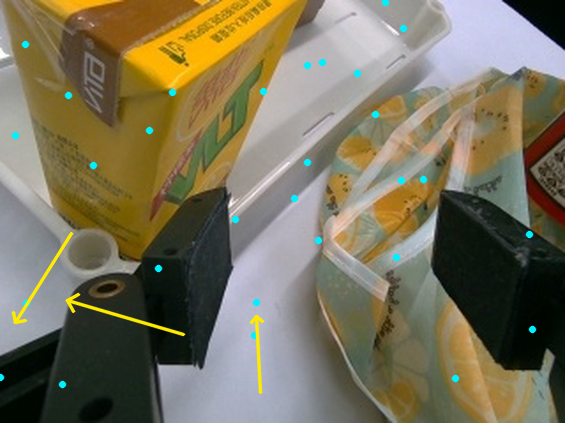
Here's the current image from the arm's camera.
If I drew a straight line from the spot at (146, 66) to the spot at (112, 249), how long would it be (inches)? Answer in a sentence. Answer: The 3D distance between the spot at (146, 66) and the spot at (112, 249) comes to 2.9 inches.
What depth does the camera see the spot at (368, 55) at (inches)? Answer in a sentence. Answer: Looking through the camera, the spot at (368, 55) is about 11.7 inches away.
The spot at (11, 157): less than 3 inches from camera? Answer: no
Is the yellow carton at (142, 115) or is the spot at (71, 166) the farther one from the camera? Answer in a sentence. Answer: For the yellow carton at (142, 115) versus the spot at (71, 166), the deeper object is the spot at (71, 166).
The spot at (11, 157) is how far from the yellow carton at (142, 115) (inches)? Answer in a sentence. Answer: distance from the yellow carton at (142, 115) to the spot at (11, 157) is roughly 4.8 inches
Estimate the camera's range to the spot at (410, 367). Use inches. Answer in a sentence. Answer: Measured from the camera, the spot at (410, 367) is 5.5 inches away.
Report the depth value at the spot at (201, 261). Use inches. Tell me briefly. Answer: The depth of the spot at (201, 261) is 3.1 inches.
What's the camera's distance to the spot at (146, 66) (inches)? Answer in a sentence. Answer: Along the camera's viewing axis, the spot at (146, 66) is 2.9 inches out.
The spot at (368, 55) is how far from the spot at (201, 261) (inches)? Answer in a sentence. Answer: The actual distance between the spot at (201, 261) and the spot at (368, 55) is close to 10.6 inches.
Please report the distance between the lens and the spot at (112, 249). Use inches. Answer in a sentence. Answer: The photo places the spot at (112, 249) at a depth of 4.9 inches.
